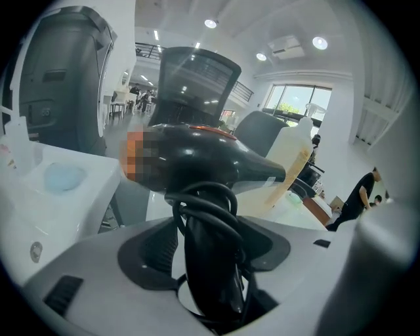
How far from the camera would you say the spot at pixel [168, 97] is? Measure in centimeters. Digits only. 54.7
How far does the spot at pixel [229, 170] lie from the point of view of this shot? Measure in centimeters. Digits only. 9.9
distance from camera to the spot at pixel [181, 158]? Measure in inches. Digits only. 3.5
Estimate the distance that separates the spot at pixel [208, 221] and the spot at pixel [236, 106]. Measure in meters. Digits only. 7.099
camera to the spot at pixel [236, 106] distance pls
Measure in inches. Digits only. 222.6
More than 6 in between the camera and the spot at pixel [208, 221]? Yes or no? No.
